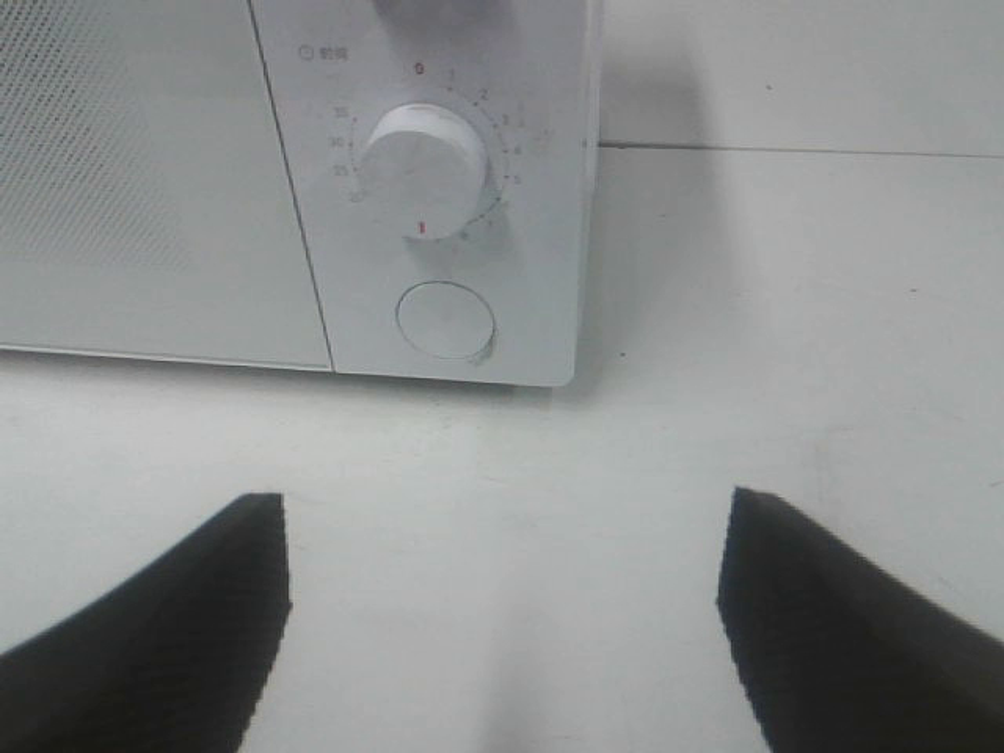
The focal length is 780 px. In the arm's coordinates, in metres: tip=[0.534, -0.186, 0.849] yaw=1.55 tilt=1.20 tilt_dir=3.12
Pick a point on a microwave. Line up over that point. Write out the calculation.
Microwave: at (342, 187)
Where the gripper would land: below the image
Error right in the image ≈ -0.049 m
Error up in the image ≈ 0.153 m
Image right, in the arm's axes = (cos(yaw), sin(yaw)) = (cos(1.55), sin(1.55)) = (0.021, 1.000)
Image up, in the arm's axes = (-sin(yaw), cos(yaw)) = (-1.000, 0.021)
Move = error right × image right + error up × image up = -0.049 × (0.021, 1.000) + 0.153 × (-1.000, 0.021) = (-0.154, -0.046) m
Target = tip + move = (0.534, -0.186) + (-0.154, -0.046) = (0.380, -0.232) m
Distance to move = √((-0.154)² + (-0.046)²) = 0.161 m
Lined up already (within 0.02 m)? 0.161 ≥ 0.02, so no
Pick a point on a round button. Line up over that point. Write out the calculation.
Round button: at (444, 317)
Where the gripper would land: below the image
Error right in the image ≈ -0.017 m
Error up in the image ≈ 0.145 m
Image right, in the arm's axes = (cos(yaw), sin(yaw)) = (cos(1.55), sin(1.55)) = (0.021, 1.000)
Image up, in the arm's axes = (-sin(yaw), cos(yaw)) = (-1.000, 0.021)
Move = error right × image right + error up × image up = -0.017 × (0.021, 1.000) + 0.145 × (-1.000, 0.021) = (-0.145, -0.014) m
Target = tip + move = (0.534, -0.186) + (-0.145, -0.014) = (0.389, -0.200) m
Distance to move = √((-0.145)² + (-0.014)²) = 0.146 m
Lined up already (within 0.02 m)? 0.146 ≥ 0.02, so no
